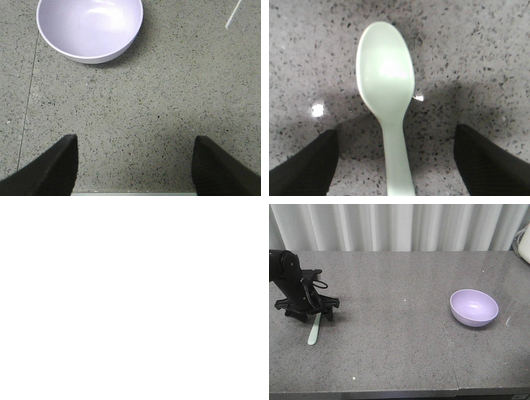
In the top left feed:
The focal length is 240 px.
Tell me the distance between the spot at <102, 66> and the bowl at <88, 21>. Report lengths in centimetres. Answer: 7.1 cm.
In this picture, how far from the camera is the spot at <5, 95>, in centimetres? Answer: 32.7 cm.
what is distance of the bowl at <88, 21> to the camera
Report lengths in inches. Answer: 13.8 in.
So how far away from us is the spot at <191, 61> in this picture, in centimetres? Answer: 34.3 cm.
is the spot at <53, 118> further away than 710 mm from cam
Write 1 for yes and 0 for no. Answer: 0
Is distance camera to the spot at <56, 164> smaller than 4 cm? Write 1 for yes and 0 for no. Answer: 0
